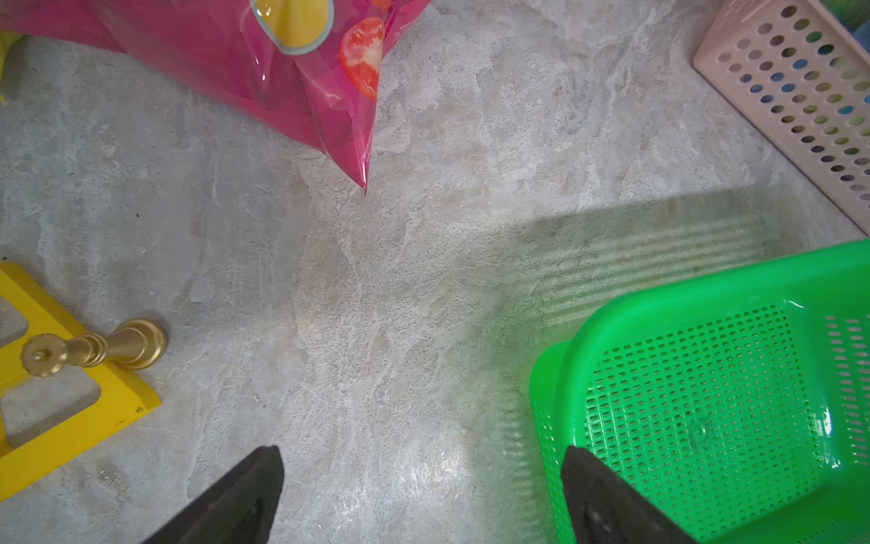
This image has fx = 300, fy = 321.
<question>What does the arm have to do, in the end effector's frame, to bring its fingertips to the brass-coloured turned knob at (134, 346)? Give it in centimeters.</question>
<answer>Go 17.5 cm left, 2.7 cm down and 8.5 cm forward.</answer>
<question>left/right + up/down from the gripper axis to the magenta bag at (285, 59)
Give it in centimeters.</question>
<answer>To line the gripper up with the magenta bag at (285, 59) in its own frame, it should move 6.8 cm left and 11.2 cm up.</answer>
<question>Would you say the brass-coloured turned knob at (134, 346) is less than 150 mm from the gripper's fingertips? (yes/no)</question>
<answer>No</answer>
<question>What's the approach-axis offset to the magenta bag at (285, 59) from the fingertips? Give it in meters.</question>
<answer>Roughly 0.117 m.</answer>
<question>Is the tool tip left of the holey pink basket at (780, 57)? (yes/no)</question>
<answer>Yes</answer>
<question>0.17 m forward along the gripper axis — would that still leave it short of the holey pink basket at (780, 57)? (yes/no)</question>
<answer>Yes</answer>
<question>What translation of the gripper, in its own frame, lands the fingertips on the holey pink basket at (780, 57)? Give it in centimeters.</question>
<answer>In the end effector's own frame, reaching the holey pink basket at (780, 57) takes a move of 32.4 cm right, 13.4 cm up and 27.1 cm forward.</answer>
